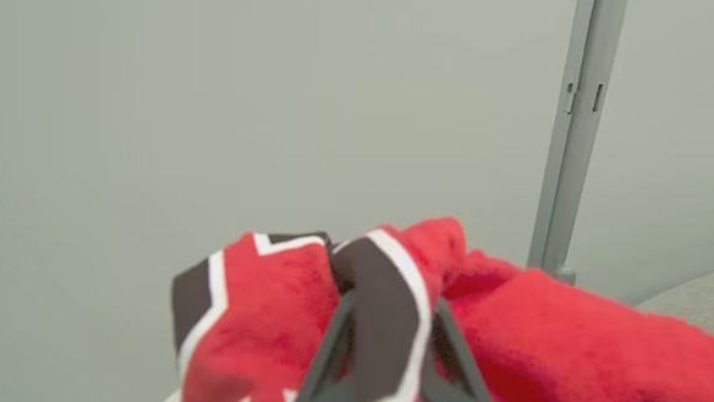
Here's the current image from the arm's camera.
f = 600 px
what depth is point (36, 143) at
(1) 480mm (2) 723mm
1
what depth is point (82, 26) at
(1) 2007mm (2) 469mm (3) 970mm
2
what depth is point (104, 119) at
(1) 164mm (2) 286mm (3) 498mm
3
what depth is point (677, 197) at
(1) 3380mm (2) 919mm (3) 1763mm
2
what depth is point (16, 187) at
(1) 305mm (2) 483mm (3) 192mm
2
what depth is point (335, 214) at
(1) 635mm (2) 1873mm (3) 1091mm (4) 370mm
1
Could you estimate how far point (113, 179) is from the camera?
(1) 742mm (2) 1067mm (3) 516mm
3
